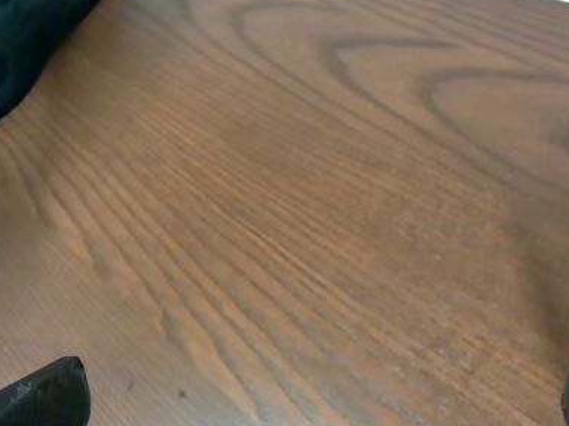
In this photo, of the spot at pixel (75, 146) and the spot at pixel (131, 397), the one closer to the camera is the spot at pixel (131, 397).
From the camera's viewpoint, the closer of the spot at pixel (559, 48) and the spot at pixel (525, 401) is the spot at pixel (525, 401).
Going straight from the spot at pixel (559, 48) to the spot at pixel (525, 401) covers 23.1 cm.
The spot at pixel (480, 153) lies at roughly 29.9 cm from the camera.
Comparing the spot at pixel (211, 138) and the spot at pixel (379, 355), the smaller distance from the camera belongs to the spot at pixel (379, 355).
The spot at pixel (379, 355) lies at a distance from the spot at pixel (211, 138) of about 21.6 cm.
